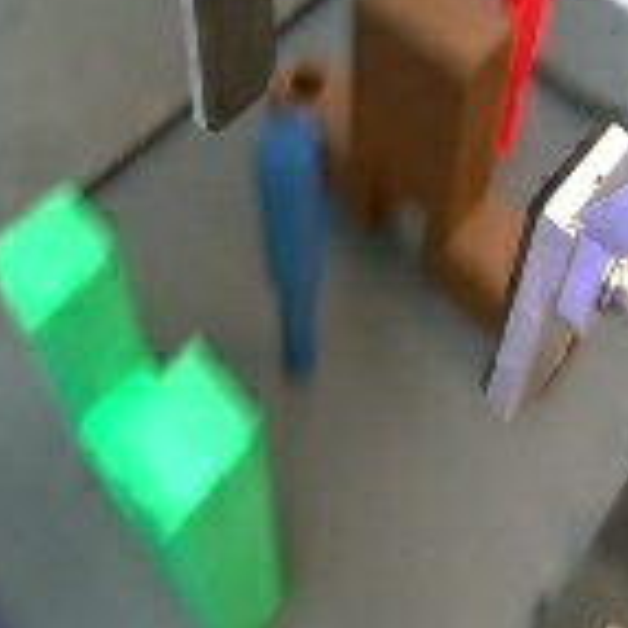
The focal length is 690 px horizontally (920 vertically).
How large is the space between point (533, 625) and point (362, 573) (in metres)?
0.07

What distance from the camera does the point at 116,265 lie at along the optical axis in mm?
224

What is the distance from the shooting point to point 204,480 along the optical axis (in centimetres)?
18.0

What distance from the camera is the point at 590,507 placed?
28.0 centimetres

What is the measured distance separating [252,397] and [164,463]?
0.417 ft

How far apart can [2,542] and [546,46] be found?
0.34 meters

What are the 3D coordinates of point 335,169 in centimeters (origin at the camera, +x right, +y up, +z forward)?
(1.1, 5.5, 35.1)

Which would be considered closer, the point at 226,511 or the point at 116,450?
the point at 226,511

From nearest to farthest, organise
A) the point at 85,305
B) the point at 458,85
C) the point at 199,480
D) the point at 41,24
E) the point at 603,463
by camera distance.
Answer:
the point at 199,480, the point at 85,305, the point at 458,85, the point at 603,463, the point at 41,24

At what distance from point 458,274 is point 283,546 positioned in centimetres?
12.1

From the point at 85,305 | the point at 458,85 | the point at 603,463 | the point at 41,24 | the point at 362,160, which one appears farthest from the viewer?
the point at 41,24

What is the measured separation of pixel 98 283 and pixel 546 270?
0.496 ft

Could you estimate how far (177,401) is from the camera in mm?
192

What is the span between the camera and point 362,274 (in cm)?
34.0

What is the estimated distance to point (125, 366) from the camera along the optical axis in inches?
9.74

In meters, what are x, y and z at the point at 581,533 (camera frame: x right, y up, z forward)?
(0.109, -0.067, 0.275)

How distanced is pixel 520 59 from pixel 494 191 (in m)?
0.05

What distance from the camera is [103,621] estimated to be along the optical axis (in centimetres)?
26.3

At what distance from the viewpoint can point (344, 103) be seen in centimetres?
34.6

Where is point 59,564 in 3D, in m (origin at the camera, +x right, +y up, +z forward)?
(-0.103, -0.076, 0.275)

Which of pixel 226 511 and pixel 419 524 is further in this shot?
pixel 419 524

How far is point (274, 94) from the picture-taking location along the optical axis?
1.196ft

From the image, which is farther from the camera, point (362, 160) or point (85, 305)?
point (362, 160)
